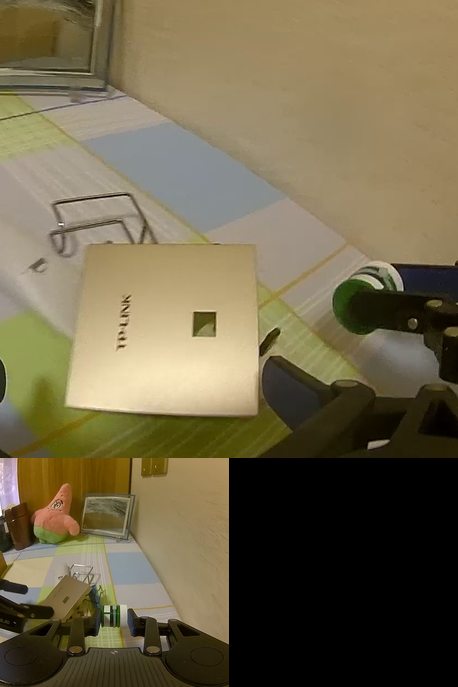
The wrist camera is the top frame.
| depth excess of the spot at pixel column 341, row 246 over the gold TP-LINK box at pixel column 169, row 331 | 16.4cm |
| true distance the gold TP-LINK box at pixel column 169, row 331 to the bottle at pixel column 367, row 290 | 9.8cm |
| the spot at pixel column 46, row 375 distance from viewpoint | 17.7cm |
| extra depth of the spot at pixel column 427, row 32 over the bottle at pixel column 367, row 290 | 6.8cm |
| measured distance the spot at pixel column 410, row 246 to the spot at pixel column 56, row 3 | 41.3cm |
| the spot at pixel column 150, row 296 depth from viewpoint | 19.3cm |
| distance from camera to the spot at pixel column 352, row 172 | 34.2cm |
